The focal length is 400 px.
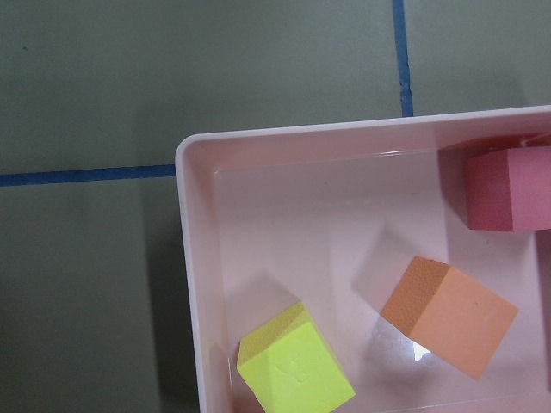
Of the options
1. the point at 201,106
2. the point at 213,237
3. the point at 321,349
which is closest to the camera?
the point at 321,349

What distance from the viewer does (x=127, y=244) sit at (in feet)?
1.11

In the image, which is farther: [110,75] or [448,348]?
[110,75]

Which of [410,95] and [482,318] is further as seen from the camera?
[410,95]

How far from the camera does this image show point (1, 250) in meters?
0.34

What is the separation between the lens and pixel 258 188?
13.58 inches

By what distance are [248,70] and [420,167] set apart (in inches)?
6.79

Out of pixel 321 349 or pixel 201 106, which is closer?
pixel 321 349

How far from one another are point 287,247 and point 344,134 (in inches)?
4.77

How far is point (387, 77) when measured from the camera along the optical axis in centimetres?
35.3

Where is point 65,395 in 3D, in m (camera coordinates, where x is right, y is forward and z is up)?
(-0.177, 0.336, -0.157)

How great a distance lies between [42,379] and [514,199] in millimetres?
404

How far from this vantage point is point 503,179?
0.30 metres

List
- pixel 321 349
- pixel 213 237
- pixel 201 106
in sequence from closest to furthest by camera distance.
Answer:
pixel 321 349, pixel 213 237, pixel 201 106

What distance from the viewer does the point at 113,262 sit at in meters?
0.34

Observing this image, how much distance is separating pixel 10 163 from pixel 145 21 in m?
0.17

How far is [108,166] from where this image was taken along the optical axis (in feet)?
1.11

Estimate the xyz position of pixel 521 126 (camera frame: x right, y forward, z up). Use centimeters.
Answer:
(18.0, 29.3, 6.0)

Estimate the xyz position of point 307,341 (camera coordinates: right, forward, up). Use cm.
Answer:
(2.3, 28.9, -9.6)

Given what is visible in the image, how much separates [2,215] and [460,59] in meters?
0.42

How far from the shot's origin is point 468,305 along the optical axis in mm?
292

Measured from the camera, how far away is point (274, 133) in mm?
245

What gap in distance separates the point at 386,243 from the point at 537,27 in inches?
9.45
